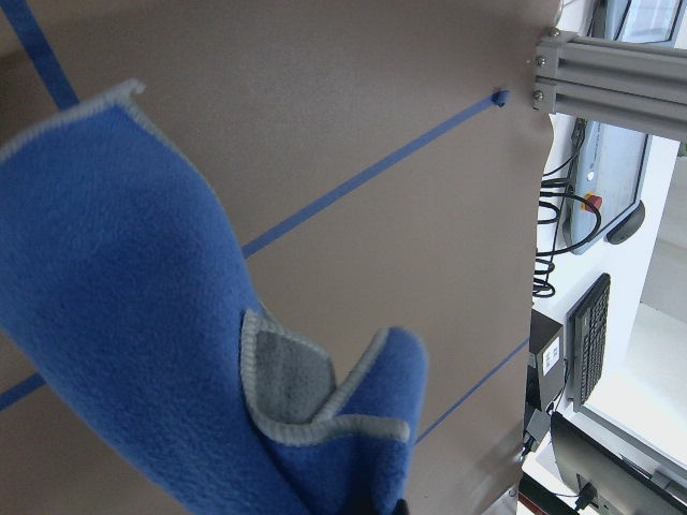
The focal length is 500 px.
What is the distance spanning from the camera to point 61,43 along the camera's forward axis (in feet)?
0.747

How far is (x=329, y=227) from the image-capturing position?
38.3 cm

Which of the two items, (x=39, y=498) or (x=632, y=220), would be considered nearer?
(x=39, y=498)

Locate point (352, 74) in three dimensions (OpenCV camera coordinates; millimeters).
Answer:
(6, -126, 337)

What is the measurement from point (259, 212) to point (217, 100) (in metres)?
0.080

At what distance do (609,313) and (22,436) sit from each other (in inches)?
50.46

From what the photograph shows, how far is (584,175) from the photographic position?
2.593ft

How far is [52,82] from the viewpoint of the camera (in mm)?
232

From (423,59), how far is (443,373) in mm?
375

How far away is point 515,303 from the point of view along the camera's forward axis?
2.132 feet

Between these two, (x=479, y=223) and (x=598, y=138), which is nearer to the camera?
(x=479, y=223)

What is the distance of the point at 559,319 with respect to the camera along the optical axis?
1.049 m

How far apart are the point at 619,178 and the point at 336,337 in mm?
698

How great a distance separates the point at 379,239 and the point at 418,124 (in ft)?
0.324

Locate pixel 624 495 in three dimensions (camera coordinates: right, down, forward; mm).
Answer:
(474, 397, 840)

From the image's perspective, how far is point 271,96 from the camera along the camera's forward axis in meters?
0.306

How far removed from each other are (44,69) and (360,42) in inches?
7.45

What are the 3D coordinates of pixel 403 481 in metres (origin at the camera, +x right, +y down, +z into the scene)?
(0.016, 0.061, 0.138)

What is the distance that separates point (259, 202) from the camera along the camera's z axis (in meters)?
0.333

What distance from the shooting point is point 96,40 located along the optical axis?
23.6 cm

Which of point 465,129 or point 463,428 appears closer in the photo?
point 465,129

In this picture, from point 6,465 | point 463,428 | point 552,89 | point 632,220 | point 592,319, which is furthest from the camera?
point 592,319

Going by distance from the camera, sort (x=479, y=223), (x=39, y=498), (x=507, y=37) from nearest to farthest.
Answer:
(x=39, y=498)
(x=507, y=37)
(x=479, y=223)
